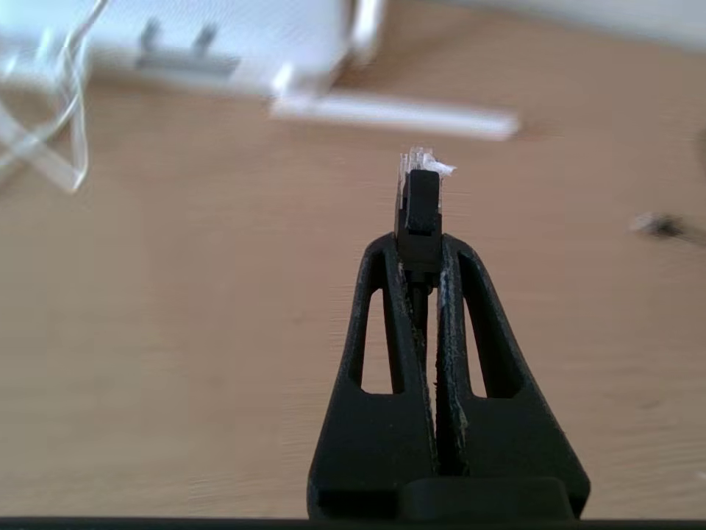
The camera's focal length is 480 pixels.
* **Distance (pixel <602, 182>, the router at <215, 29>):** 30.4 centimetres.
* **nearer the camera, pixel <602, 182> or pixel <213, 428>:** Pixel <213, 428>.
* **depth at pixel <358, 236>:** 31.5 centimetres.
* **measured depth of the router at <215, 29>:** 29.5 centimetres.
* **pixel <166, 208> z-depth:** 29.3 centimetres.
